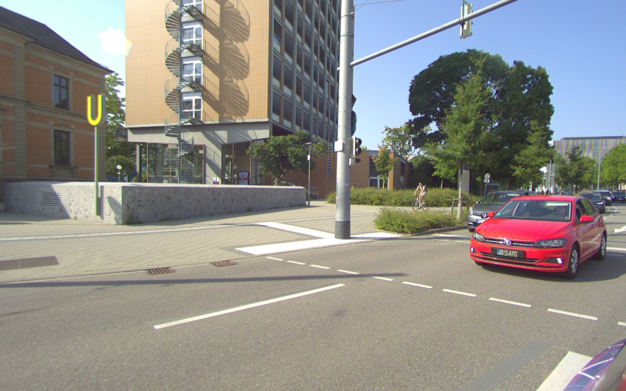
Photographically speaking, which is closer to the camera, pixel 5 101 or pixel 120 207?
pixel 120 207

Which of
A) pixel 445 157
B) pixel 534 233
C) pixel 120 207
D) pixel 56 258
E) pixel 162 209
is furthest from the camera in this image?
pixel 445 157

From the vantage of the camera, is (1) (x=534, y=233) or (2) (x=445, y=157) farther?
(2) (x=445, y=157)

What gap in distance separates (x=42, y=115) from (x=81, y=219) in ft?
60.0

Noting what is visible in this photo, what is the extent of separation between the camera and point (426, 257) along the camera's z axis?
820 cm

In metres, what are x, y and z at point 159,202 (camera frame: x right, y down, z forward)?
(-5.96, 0.27, 13.64)

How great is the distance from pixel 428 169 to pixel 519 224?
51314 millimetres

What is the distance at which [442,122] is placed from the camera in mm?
17400

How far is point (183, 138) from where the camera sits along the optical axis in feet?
125

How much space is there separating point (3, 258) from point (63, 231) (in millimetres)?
3337

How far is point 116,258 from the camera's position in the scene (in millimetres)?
7570

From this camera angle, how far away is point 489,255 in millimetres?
6797

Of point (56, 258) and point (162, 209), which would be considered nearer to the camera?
point (56, 258)

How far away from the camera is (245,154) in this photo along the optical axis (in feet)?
132

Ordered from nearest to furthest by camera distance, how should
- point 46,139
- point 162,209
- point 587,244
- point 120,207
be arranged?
point 587,244, point 120,207, point 162,209, point 46,139

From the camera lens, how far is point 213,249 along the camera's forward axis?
8.90m

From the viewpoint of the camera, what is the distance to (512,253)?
21.5 ft

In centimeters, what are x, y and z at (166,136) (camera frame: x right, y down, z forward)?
(-1619, -628, 3868)

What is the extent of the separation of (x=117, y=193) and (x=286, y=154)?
22.9 m

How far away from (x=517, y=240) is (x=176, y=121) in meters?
37.2

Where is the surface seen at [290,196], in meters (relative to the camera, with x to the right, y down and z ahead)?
(-1.50, 0.03, 22.86)

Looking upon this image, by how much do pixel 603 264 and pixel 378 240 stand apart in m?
5.45

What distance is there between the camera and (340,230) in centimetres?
1126
